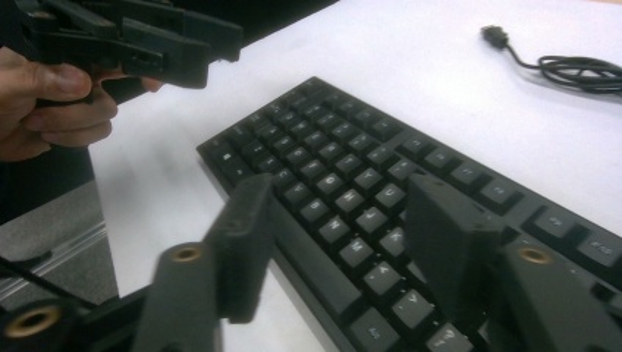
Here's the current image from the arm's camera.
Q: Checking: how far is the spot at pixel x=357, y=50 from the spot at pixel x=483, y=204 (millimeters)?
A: 247 mm
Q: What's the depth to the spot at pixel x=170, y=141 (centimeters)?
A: 30.7 cm
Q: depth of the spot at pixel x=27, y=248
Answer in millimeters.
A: 1159 mm
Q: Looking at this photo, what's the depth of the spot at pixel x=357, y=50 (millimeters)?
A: 355 mm
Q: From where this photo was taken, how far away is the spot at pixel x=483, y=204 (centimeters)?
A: 16.8 cm
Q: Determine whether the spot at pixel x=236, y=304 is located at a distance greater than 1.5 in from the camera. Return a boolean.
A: true
